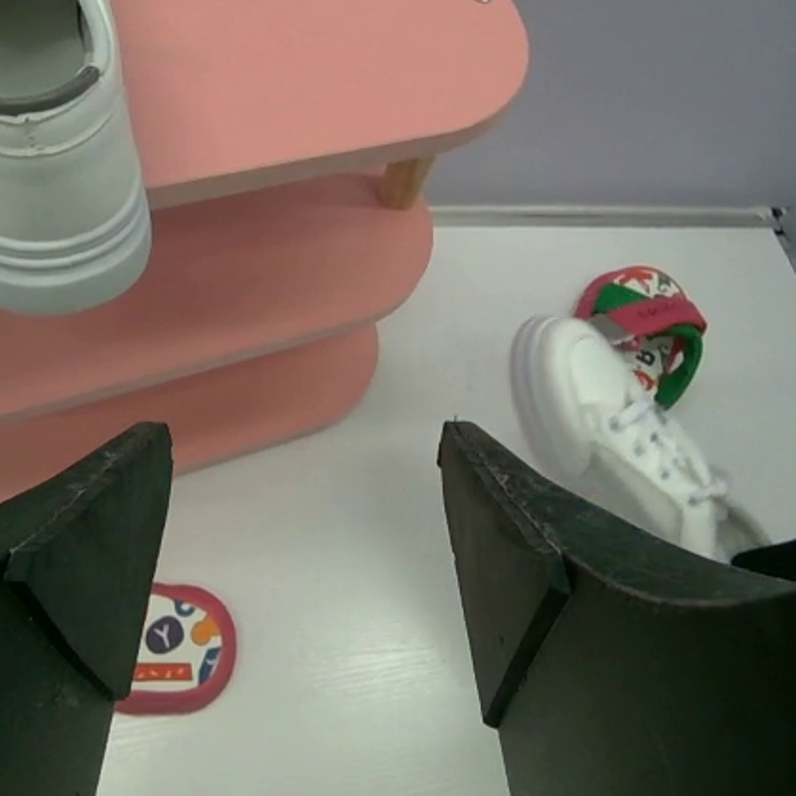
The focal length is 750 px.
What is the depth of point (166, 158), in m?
0.304
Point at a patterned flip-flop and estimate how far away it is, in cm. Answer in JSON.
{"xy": [660, 322], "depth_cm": 69.3}
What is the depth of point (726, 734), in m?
0.047
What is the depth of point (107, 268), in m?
0.251
